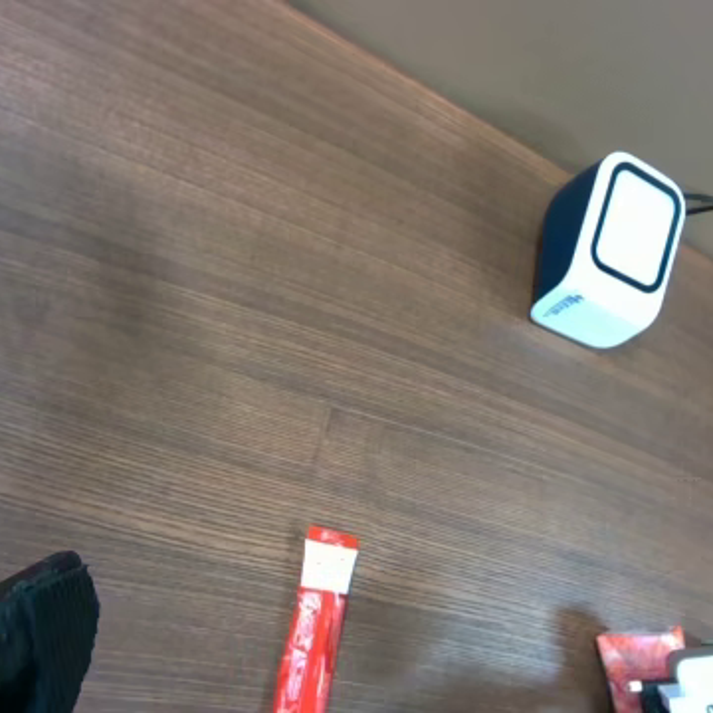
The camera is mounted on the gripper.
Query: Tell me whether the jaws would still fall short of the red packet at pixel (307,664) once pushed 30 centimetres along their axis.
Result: No
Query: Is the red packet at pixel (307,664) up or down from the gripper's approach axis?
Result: Down
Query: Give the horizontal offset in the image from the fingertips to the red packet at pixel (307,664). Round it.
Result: Left 6 centimetres
